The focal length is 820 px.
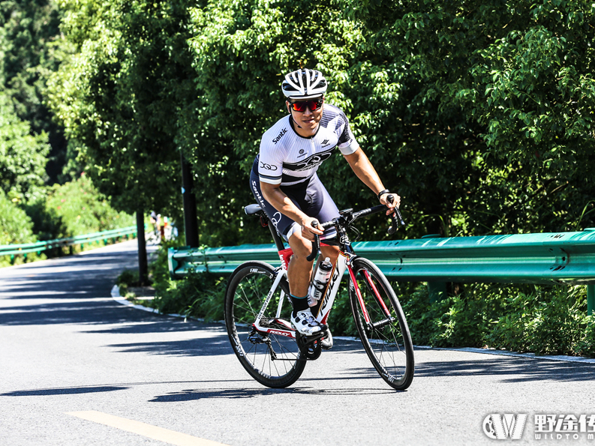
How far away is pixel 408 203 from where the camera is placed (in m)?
12.3

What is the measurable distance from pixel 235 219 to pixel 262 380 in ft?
34.7

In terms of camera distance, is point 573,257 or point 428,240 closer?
point 573,257

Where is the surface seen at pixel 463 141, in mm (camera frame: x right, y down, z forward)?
(2408, -1188, 11970)

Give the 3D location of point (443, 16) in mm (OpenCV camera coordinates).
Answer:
(1634, -2304, 9204)

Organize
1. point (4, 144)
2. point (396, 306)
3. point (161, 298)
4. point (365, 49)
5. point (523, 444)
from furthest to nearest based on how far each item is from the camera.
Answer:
point (4, 144) → point (161, 298) → point (365, 49) → point (396, 306) → point (523, 444)

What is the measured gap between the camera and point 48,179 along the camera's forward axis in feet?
253

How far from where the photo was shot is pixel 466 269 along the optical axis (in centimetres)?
795

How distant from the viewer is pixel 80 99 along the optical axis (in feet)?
69.2

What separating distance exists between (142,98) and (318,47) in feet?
19.7

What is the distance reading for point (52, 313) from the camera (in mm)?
14982

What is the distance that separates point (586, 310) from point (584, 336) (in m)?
0.70

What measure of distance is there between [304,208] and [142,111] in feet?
40.7

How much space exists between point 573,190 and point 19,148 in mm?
43335

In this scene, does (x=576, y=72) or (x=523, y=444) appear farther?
(x=576, y=72)

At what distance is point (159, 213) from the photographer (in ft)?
76.5

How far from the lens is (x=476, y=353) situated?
7.18 metres

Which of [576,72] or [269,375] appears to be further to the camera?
[576,72]

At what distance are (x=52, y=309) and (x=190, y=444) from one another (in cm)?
1229

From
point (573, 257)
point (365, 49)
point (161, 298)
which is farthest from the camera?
point (161, 298)

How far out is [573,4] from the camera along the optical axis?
329 inches

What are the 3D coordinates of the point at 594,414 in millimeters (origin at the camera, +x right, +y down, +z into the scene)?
(1643, 1062, 4559)

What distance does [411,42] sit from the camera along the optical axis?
9446 mm
